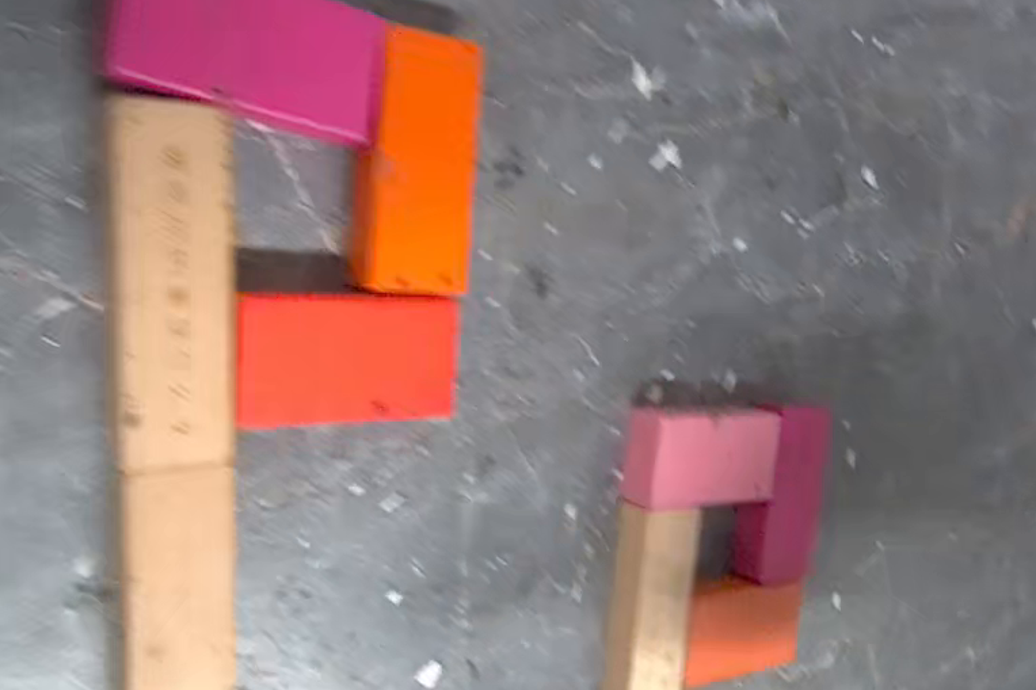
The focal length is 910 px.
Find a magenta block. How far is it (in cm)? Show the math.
Location: (780, 526)
Opposite edges: (765, 583), (801, 405)
Size in the image = √((801 − 765)² + (583 − 405)²) = 182 px
Real size ≈ 6.1 cm
Distance = focal length × real size / size in the image = 910 × 6.1 / 182 = 30.5 cm
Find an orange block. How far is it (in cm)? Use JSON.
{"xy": [418, 164], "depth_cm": 22.5}
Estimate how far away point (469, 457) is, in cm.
26.4
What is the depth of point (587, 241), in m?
0.278
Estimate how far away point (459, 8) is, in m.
0.242
